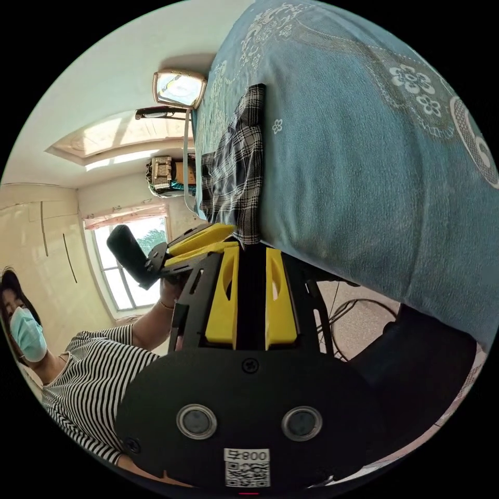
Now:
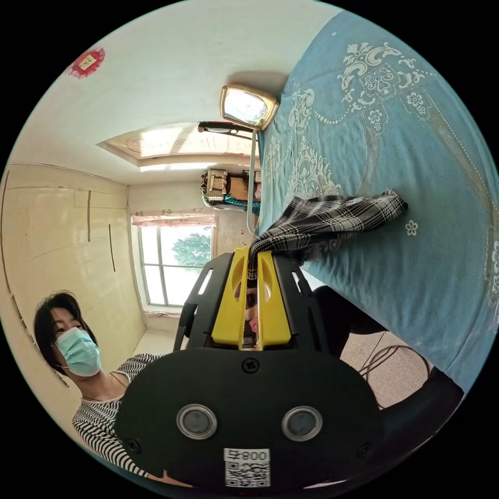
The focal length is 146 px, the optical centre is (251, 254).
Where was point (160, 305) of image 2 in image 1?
[129, 310]
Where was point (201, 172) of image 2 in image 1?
[145, 162]
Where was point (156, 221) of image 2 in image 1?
[107, 221]
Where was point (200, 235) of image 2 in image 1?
[154, 227]
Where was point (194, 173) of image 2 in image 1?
[138, 163]
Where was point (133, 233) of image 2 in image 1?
[87, 238]
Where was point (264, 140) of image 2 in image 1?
[197, 118]
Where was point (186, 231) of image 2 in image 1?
[138, 225]
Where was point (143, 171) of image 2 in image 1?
[88, 170]
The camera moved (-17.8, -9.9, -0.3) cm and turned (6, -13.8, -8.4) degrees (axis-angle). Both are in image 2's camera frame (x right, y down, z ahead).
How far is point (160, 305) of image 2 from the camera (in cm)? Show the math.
In image 1: (129, 310)
Lens distortion: too large to triangulate
Estimated depth ≈ 417.5 cm
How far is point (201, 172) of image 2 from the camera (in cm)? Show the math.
In image 1: (145, 162)
Lens distortion: too large to triangulate
Estimated depth ≈ 262.3 cm
